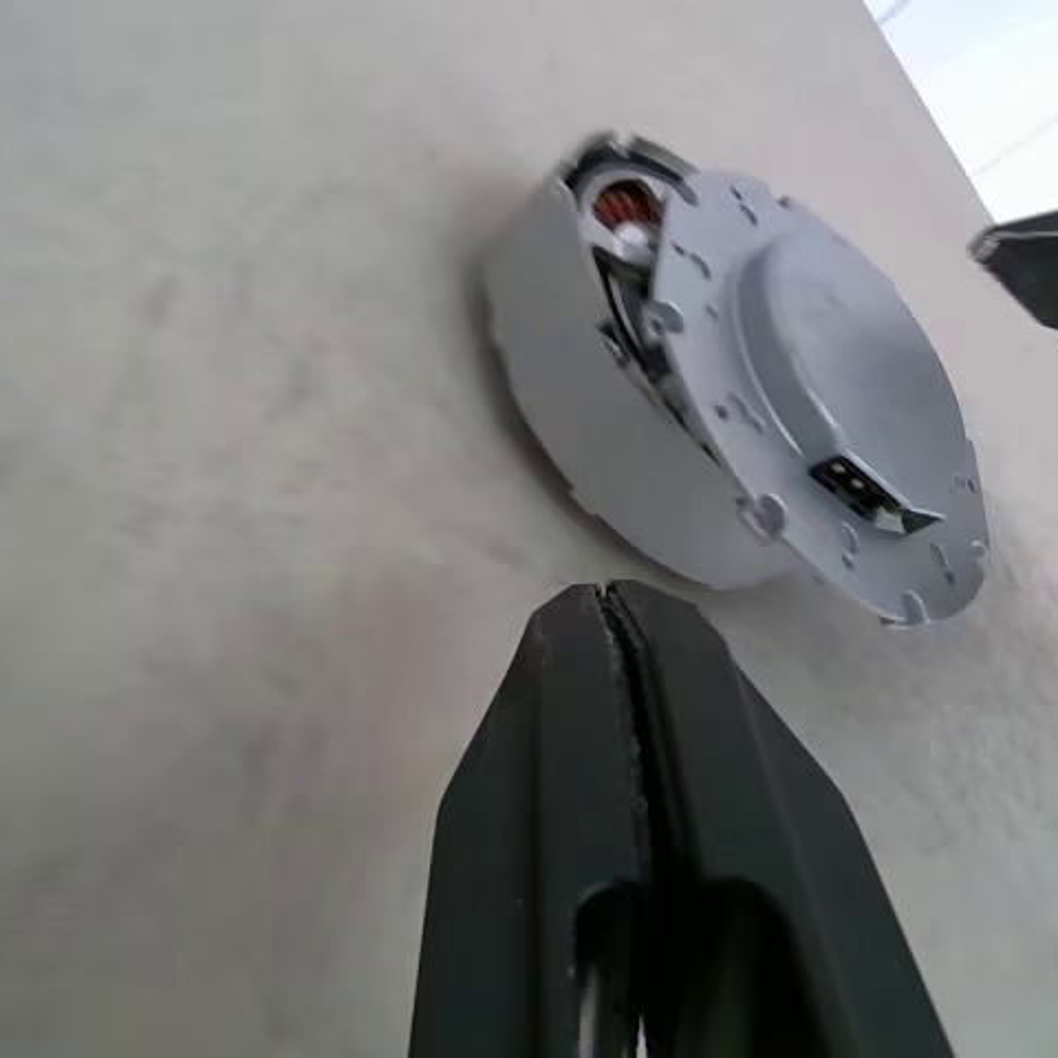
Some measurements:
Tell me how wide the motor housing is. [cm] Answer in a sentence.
Width-wise, the motor housing comes in at 11.9 centimetres.
